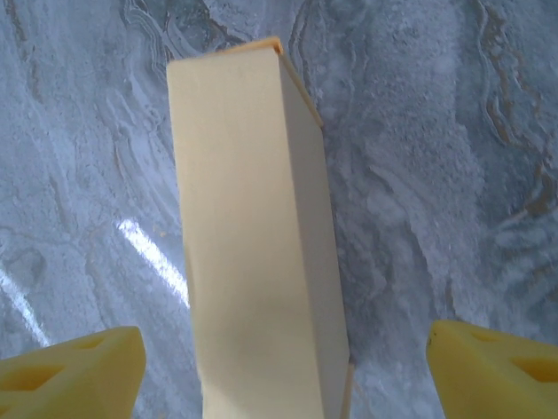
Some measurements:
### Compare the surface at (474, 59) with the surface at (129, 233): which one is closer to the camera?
the surface at (474, 59)

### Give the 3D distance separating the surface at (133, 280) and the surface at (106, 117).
120 mm

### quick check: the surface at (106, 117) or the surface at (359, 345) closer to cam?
the surface at (359, 345)

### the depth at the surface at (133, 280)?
242 mm

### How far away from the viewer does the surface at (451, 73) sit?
204 mm

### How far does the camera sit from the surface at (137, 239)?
243 mm

